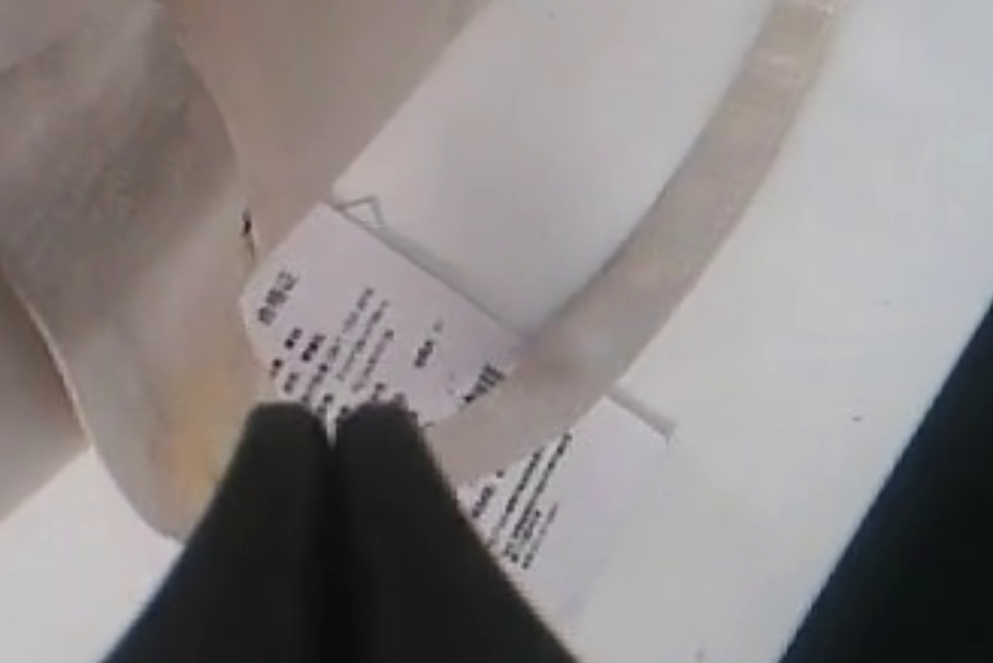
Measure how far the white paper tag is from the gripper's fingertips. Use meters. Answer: 0.197 meters
